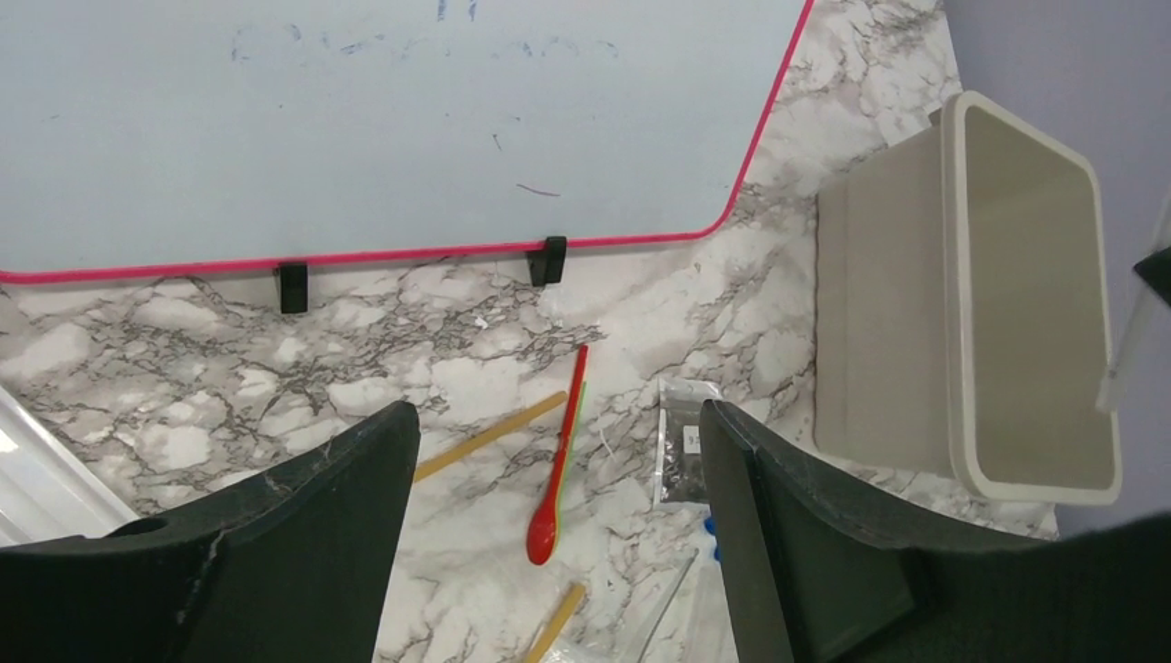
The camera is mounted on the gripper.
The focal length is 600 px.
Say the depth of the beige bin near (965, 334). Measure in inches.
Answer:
I'd say 15.3 in.
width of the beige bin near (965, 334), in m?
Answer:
It's about 0.232 m across.
